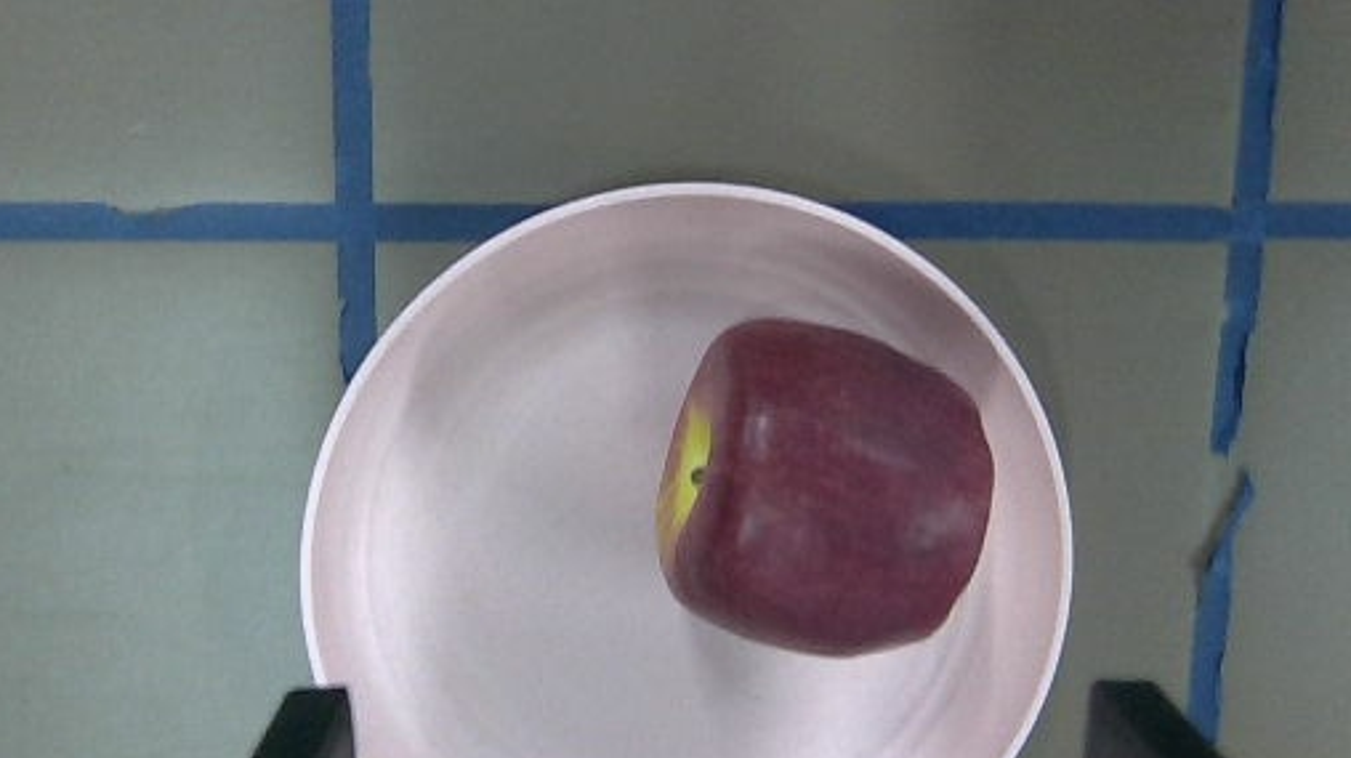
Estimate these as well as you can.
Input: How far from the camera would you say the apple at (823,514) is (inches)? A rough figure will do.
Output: About 10 in
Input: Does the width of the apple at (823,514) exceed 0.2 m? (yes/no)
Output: No
